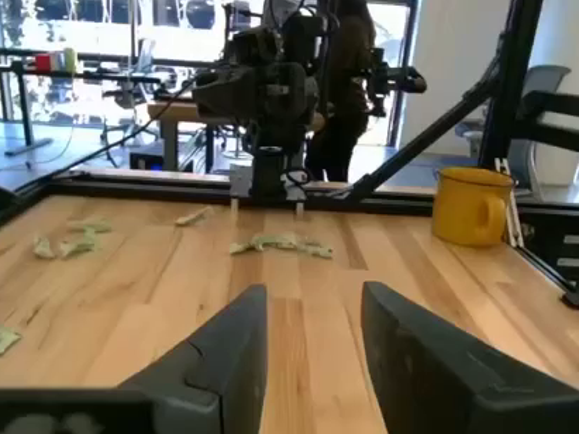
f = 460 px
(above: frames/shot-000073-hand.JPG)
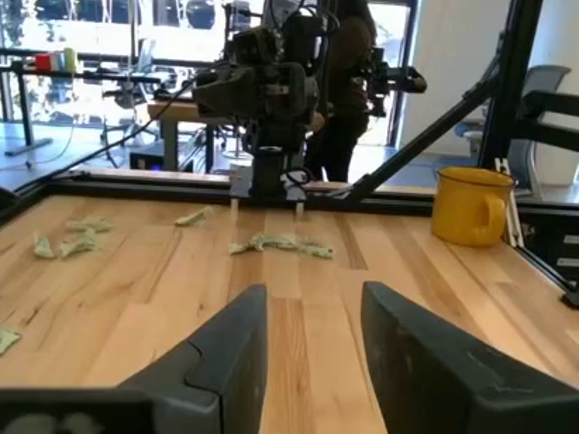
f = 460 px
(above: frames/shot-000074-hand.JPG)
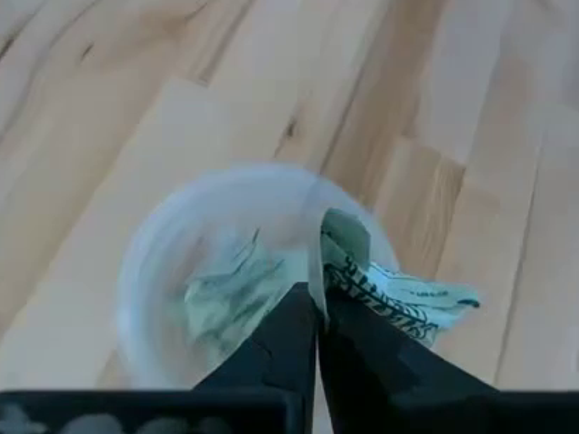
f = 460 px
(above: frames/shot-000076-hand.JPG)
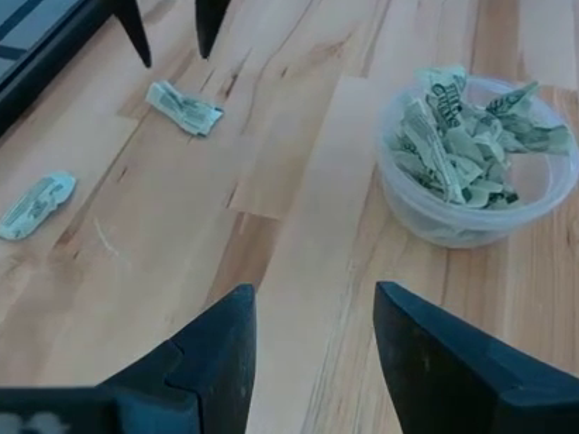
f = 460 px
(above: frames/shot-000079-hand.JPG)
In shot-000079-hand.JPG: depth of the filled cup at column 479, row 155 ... 23.3 centimetres
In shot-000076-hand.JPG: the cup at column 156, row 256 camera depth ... 16.5 centimetres
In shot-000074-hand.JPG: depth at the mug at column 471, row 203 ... 64.1 centimetres
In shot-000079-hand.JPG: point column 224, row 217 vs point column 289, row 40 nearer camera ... point column 224, row 217
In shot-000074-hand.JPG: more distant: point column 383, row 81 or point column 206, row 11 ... point column 206, row 11
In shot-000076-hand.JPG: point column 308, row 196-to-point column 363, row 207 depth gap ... 5.3 centimetres
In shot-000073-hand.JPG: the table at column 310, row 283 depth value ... 51.9 centimetres
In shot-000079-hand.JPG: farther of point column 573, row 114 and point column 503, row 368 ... point column 573, row 114
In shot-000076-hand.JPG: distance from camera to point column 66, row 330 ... 19.5 centimetres
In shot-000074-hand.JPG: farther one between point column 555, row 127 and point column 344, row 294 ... point column 555, row 127
